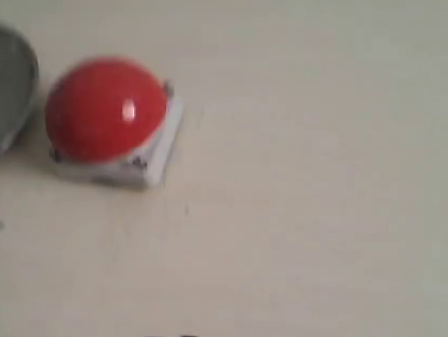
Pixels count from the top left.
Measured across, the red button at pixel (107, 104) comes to 8.2 centimetres.
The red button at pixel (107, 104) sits 35.2 centimetres from the camera.
